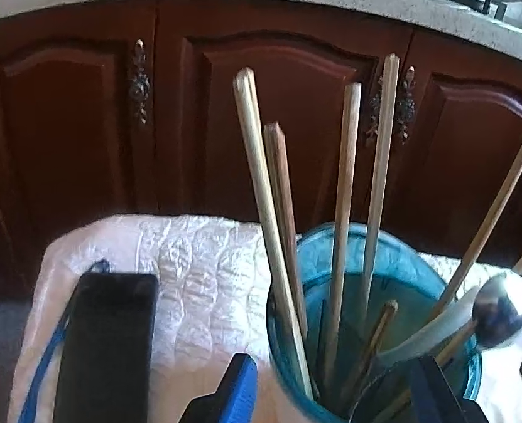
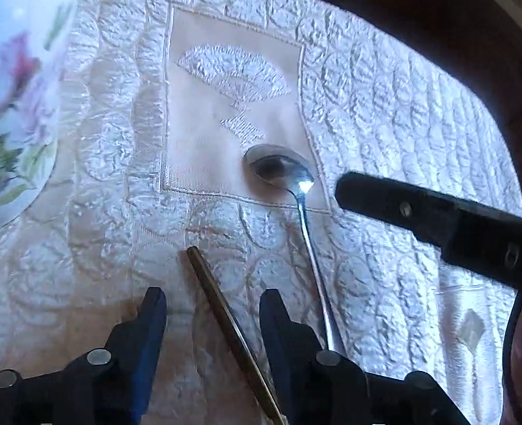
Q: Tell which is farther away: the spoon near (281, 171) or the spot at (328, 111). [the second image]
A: the spot at (328, 111)
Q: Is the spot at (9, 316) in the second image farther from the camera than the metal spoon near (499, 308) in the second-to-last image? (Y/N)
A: N
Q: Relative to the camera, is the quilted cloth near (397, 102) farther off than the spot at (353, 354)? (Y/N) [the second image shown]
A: Y
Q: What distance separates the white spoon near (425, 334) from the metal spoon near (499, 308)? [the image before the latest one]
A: approx. 5 centimetres
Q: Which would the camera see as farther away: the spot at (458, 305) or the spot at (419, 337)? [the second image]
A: the spot at (458, 305)
